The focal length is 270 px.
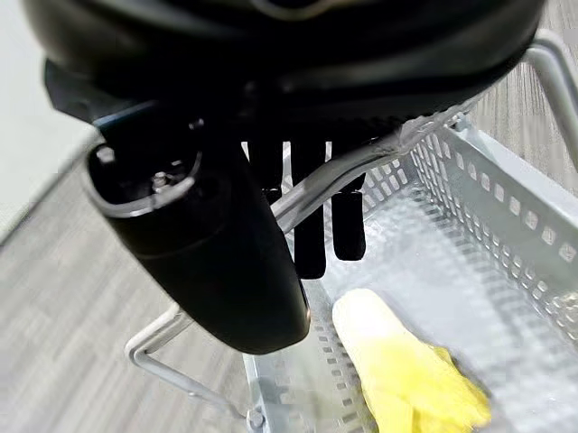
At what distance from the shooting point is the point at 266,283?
69mm

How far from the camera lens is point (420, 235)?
374mm

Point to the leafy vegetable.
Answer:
[406, 374]

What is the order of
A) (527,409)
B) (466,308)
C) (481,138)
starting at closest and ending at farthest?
(481,138) < (527,409) < (466,308)

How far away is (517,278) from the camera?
288 millimetres

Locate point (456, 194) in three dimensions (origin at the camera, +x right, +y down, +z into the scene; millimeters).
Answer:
(179, -32, 291)

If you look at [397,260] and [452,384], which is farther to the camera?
[397,260]

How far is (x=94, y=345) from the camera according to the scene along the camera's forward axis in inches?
39.83

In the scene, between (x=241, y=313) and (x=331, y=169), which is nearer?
(x=241, y=313)

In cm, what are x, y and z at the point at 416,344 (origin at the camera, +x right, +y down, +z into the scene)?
(13.8, 12.9, 29.5)

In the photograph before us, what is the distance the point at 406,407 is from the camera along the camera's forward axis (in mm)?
257

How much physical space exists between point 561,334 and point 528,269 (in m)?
0.077

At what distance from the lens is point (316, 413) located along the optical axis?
260 millimetres

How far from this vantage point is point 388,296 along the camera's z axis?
37.2 cm

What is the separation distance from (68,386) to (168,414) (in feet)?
1.638

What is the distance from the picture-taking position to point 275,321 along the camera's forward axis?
77mm

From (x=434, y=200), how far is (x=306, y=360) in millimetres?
265

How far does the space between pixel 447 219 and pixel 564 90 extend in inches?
11.40
